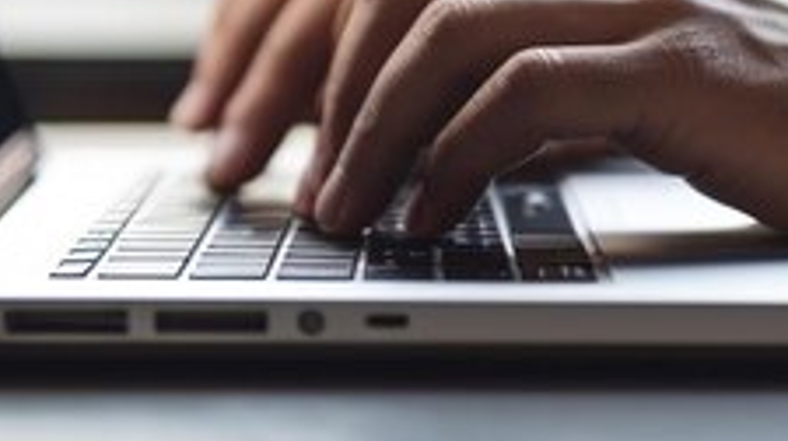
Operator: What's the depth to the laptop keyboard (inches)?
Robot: roughly 24.8 inches
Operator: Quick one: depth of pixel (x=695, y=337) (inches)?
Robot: roughly 22.9 inches
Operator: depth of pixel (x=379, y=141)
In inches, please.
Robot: roughly 24.7 inches
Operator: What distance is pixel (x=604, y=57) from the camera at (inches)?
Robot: roughly 24.2 inches
